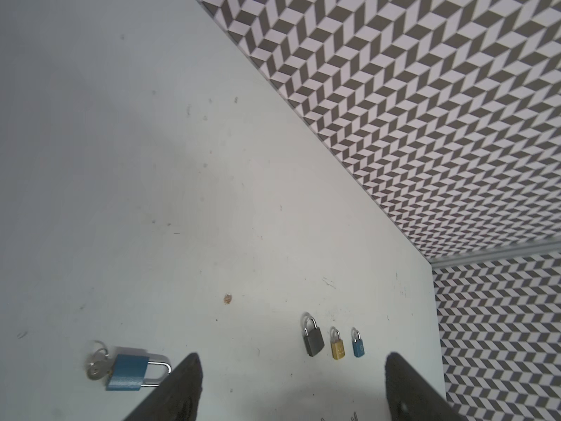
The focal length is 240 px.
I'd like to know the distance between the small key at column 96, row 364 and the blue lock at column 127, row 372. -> 2.4 cm.
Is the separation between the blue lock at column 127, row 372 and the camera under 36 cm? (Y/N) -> Y.
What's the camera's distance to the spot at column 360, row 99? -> 48.7 cm.
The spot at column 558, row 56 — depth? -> 37.0 cm.
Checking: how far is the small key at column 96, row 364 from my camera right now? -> 18.7 cm.
